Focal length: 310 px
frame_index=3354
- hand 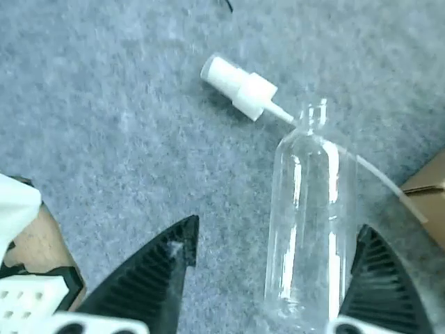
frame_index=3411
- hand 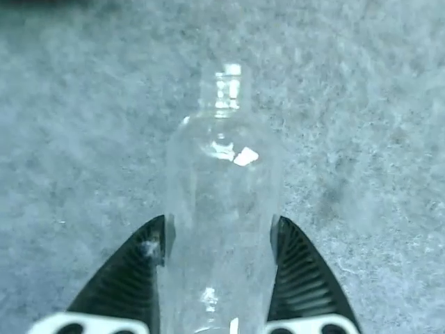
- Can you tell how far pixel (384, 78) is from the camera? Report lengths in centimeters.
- 15.1 cm
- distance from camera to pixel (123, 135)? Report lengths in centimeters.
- 15.3 cm
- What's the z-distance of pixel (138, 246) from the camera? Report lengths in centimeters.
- 10.4 cm
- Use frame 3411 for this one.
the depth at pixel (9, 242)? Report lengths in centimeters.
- 16.7 cm
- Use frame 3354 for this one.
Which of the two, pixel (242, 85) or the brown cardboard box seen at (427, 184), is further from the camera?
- Pixel (242, 85)
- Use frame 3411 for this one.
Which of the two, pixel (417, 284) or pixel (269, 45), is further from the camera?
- Pixel (417, 284)
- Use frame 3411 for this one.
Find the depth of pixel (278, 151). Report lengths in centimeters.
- 15.5 cm
